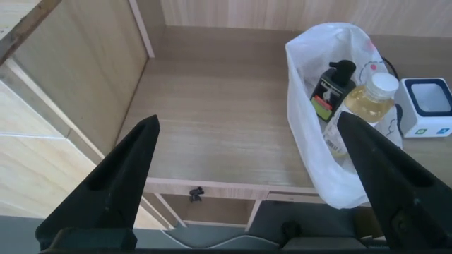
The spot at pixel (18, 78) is 21 cm above the tabletop.
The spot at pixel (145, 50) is 2 cm above the tabletop.
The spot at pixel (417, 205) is 33 cm above the tabletop.
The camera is 41 cm above the tabletop.
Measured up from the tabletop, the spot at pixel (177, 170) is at 0 cm.
